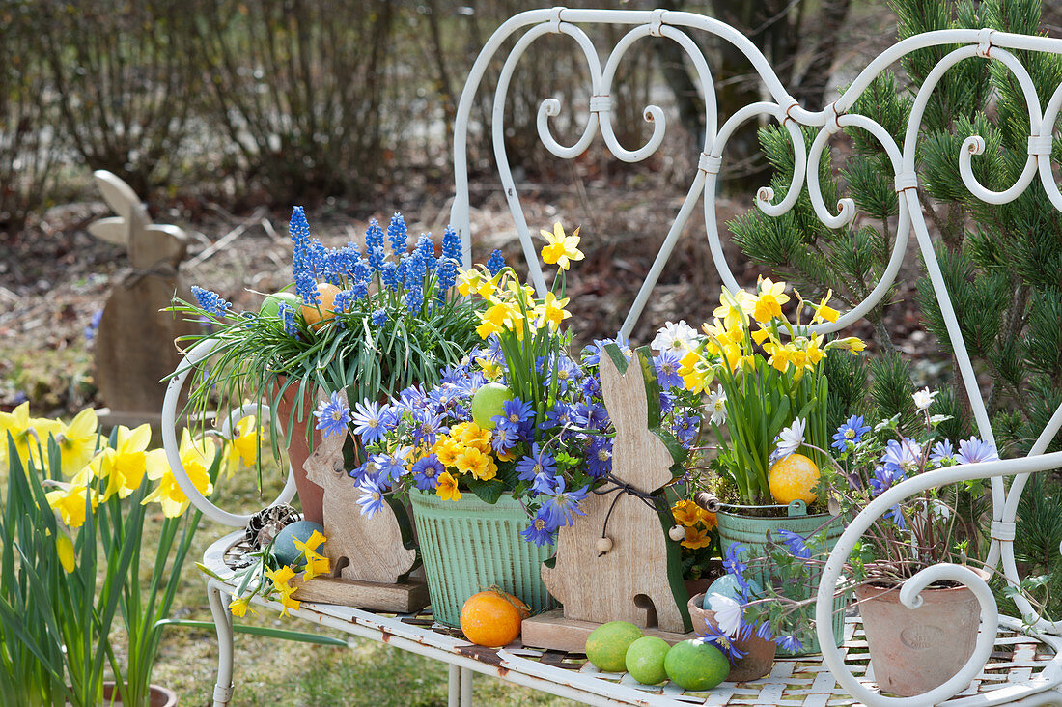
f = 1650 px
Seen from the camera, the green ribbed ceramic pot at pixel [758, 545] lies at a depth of 1.39 m.
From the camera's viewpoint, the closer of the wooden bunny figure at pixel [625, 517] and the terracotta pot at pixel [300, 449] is the wooden bunny figure.
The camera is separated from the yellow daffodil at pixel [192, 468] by 1.72 m.
